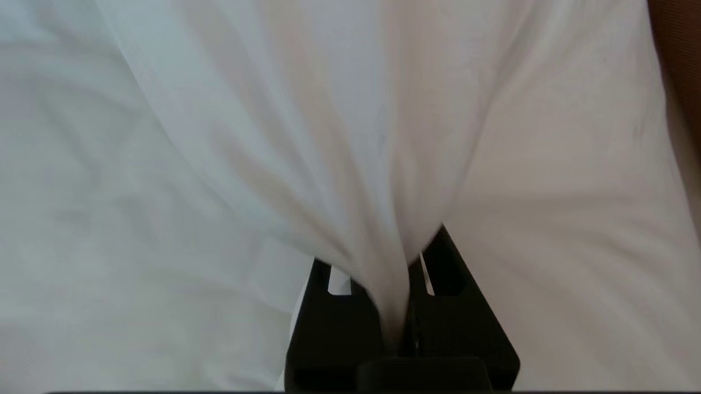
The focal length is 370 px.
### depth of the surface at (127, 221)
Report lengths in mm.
It's 277 mm away.

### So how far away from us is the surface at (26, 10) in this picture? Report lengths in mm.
About 265 mm from the camera.

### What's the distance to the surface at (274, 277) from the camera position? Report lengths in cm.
Looks like 31 cm.

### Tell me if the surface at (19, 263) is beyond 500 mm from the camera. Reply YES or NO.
NO

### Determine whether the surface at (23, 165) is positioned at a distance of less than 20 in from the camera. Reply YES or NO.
YES

